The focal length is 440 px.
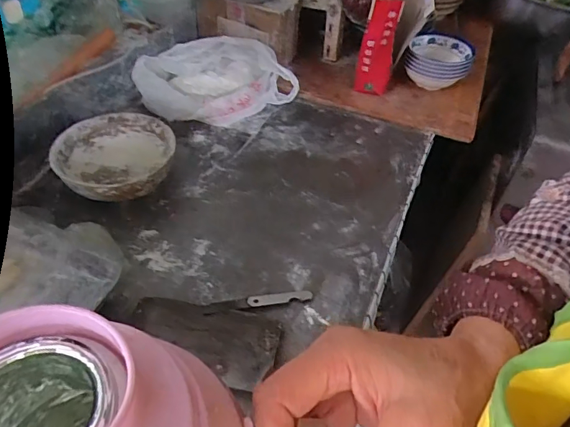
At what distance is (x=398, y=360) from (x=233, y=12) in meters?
0.92

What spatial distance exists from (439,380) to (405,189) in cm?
62.2

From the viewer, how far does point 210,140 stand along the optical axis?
0.85 meters

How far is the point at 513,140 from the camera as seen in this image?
143.9cm

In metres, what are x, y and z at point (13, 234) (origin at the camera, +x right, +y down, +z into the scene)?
(-0.364, 0.028, 0.596)

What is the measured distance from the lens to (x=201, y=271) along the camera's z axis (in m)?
0.64

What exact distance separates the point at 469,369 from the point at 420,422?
1.70 inches

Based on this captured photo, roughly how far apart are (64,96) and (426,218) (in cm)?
123.6

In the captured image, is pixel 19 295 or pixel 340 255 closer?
pixel 19 295

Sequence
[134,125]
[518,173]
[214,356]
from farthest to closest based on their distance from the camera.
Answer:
[518,173]
[134,125]
[214,356]

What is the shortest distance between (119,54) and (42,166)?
25.5 cm

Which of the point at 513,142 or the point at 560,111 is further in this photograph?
the point at 513,142

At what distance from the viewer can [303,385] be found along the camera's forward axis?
20.6cm

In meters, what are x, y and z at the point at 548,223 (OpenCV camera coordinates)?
(0.186, 0.007, 0.314)

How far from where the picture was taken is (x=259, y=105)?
929mm

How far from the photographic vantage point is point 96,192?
0.66 metres

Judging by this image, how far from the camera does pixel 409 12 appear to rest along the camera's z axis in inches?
34.33

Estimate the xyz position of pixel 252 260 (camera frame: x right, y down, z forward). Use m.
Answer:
(-0.048, 0.070, 0.660)

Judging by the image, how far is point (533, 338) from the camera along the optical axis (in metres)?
0.25

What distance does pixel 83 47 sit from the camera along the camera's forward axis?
0.79 metres

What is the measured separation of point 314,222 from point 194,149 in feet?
0.92

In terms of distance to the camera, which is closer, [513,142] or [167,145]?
[167,145]

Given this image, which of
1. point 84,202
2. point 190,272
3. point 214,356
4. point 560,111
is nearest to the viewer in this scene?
point 214,356
